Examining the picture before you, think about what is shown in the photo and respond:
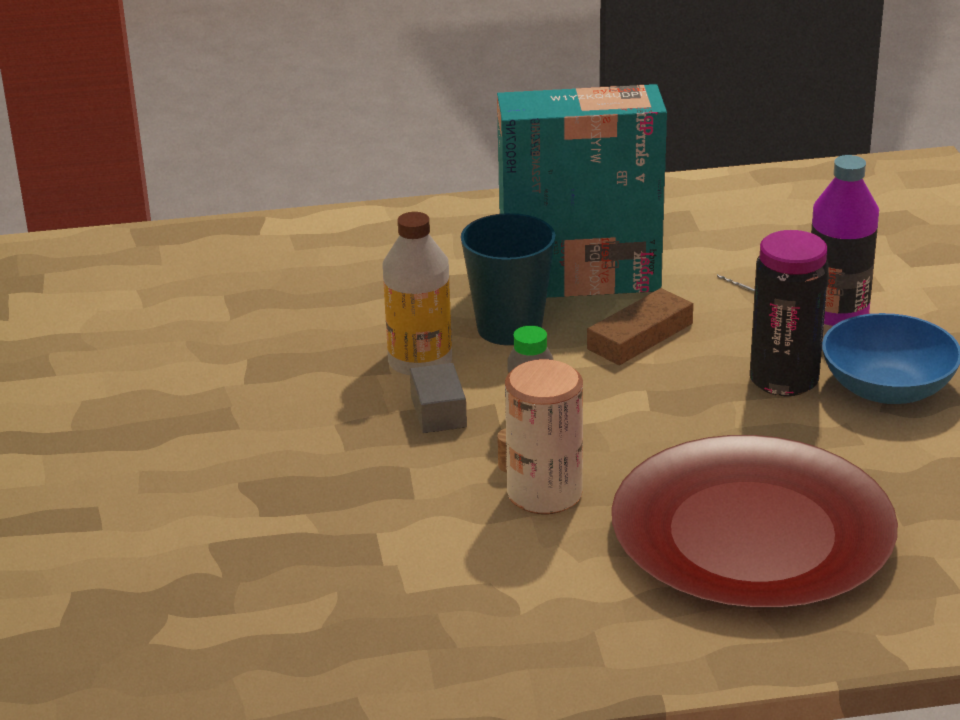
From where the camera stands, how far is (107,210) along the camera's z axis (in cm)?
334.1

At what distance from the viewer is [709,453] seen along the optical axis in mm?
1742

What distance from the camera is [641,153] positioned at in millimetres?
1922

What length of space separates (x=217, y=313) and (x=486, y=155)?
2.178 metres

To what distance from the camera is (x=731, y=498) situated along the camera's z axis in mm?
1703

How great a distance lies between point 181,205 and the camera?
3964mm

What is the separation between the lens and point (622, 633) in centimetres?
156.3

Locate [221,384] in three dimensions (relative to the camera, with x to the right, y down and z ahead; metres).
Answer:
(-0.248, 0.024, 1.882)

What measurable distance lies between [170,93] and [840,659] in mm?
3160

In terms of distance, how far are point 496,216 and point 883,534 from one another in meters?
0.524

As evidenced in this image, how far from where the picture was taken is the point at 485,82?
442.7cm

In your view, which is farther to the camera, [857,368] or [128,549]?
[857,368]

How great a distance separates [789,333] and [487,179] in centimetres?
227.3

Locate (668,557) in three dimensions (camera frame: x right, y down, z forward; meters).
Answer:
(0.156, 0.164, 1.627)

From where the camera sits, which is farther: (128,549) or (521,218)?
(521,218)

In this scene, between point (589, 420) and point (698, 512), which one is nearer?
point (698, 512)

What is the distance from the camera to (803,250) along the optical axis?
5.823ft
